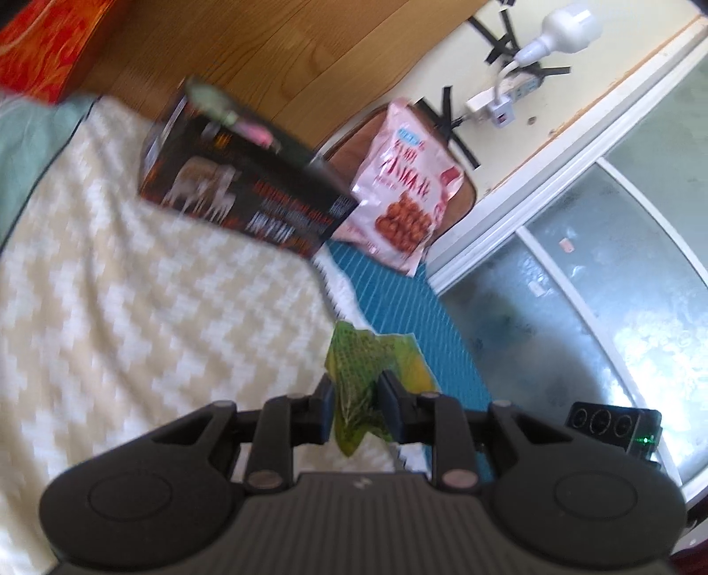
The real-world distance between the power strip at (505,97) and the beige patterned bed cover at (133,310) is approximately fifty-seven centimetres.
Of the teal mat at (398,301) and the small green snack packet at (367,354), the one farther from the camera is the teal mat.
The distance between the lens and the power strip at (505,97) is forty-three centimetres.
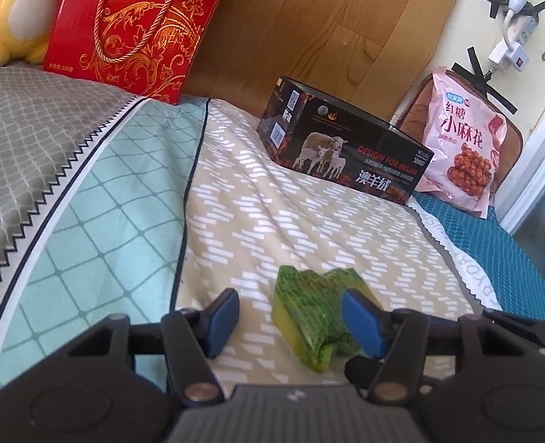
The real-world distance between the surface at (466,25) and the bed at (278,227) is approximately fifty-six centimetres.
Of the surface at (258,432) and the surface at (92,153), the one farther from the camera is the surface at (92,153).
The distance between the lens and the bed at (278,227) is twenty-four centimetres.
